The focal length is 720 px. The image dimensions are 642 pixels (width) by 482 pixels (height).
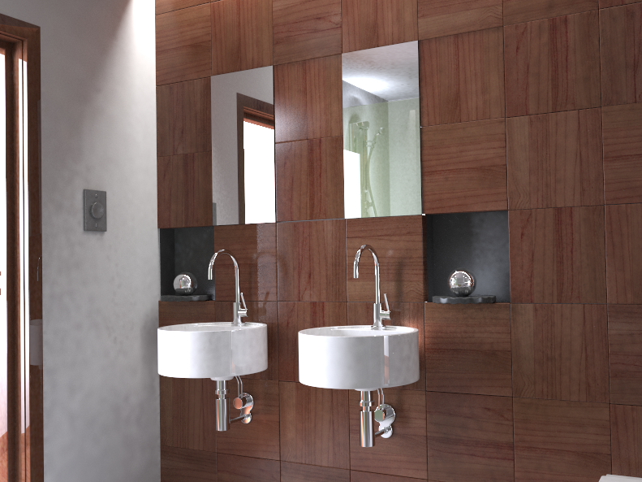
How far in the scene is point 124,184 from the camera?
3.07 metres

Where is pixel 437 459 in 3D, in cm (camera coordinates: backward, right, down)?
(-255, 41, 78)

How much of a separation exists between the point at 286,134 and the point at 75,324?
1.10 m

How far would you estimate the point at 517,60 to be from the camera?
2433 millimetres

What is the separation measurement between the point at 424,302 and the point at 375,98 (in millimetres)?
782

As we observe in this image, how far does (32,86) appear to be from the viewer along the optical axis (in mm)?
2689

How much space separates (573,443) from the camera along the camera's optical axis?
2.31 metres

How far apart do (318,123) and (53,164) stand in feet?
3.32

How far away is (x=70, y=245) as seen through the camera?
2815mm

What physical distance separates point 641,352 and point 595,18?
3.55 ft

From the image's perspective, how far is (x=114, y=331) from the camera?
3.00m

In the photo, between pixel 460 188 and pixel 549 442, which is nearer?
pixel 549 442

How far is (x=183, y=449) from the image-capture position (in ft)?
10.3

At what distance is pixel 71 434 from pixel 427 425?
53.2 inches

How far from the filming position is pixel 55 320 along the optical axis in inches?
108

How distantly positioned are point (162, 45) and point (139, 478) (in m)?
1.88

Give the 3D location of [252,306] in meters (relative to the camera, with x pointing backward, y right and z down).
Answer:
(-2.97, -0.28, 0.27)

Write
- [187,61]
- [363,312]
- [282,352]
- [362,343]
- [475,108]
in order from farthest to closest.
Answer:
[187,61], [282,352], [363,312], [475,108], [362,343]

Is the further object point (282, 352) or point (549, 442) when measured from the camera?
point (282, 352)

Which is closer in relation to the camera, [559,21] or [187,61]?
[559,21]

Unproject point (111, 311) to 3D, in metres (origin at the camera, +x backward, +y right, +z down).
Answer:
(-2.98, -0.85, 0.29)

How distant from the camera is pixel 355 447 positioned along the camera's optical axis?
2713mm

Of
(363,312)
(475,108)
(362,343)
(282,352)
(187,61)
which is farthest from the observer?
(187,61)
